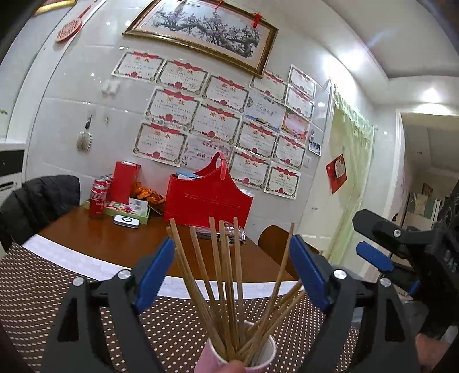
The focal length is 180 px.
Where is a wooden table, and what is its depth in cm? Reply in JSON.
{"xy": [85, 229], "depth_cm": 40.7}
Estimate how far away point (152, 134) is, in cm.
84.2
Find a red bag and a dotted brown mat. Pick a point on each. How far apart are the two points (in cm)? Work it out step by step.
Red bag: at (206, 197), depth ≈ 80.2 cm
Dotted brown mat: at (178, 327), depth ≈ 23.7 cm
Offset across the image ≈ 21.6 cm
Depth offset = 80.2 - 23.7 = 56.5 cm
Distance = √(offset across the image² + depth offset²) = √(21.6² + 56.5²) = 60.5 cm
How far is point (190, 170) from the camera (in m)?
0.956
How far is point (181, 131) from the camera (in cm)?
89.5
